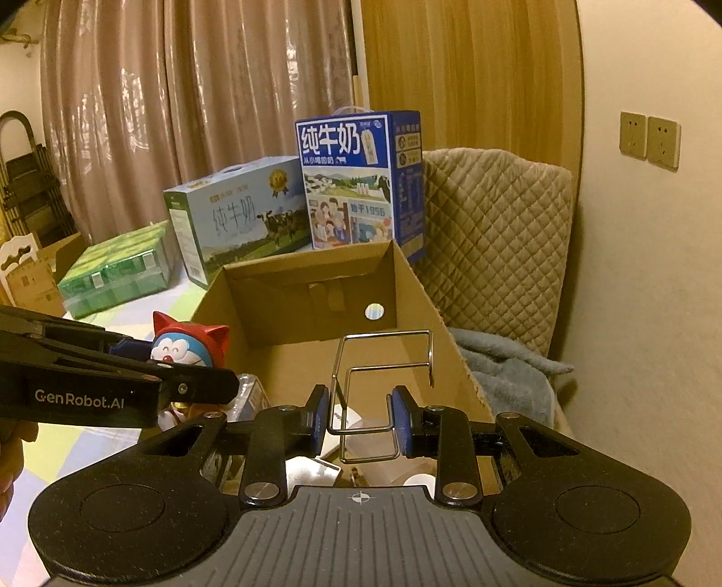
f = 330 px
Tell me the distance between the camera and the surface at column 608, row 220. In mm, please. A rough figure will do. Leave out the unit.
577
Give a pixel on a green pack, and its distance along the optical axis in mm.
column 118, row 271, 572 mm
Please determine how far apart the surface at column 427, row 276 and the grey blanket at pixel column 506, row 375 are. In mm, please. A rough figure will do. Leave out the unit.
276
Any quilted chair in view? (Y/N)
Y
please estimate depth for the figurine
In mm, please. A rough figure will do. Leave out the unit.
157
